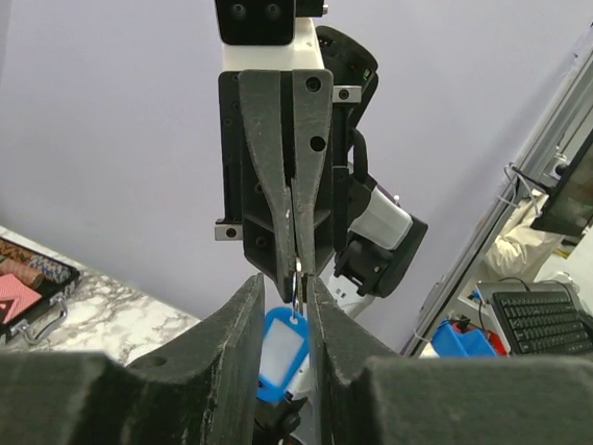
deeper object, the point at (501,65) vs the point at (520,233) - The point at (520,233).
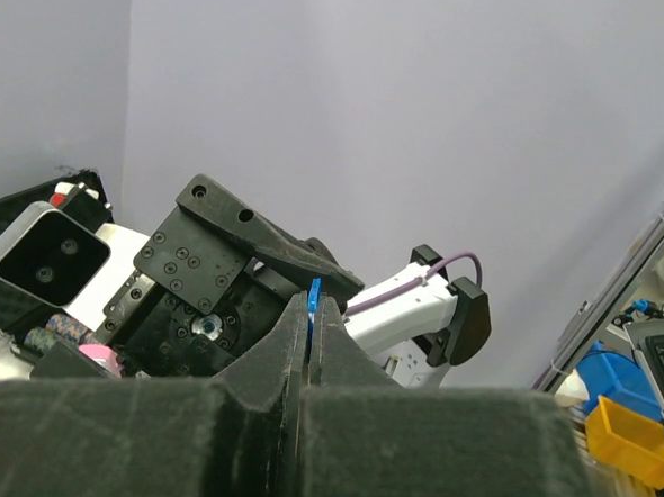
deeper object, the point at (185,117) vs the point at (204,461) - The point at (185,117).
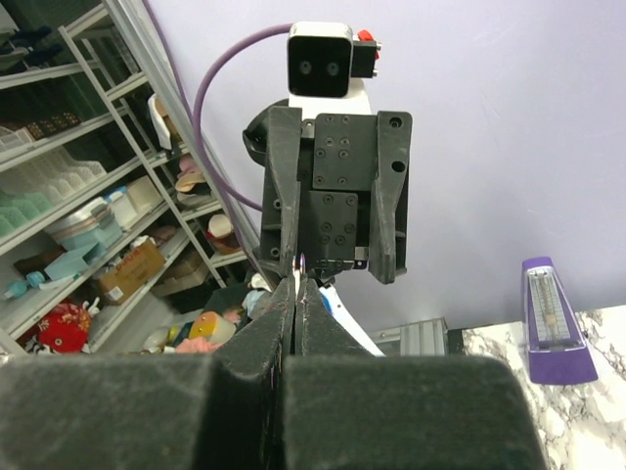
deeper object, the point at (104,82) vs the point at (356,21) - The point at (104,82).
